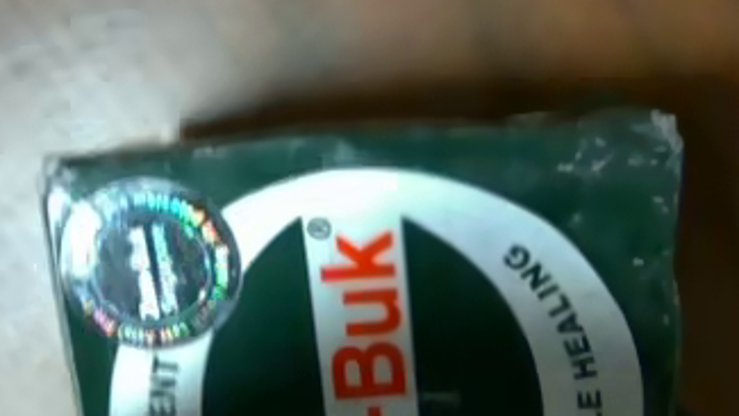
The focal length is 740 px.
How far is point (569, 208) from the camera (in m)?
0.068
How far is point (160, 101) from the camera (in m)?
0.098
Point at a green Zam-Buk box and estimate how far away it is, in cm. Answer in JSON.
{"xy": [374, 312], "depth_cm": 6.9}
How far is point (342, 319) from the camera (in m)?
0.069
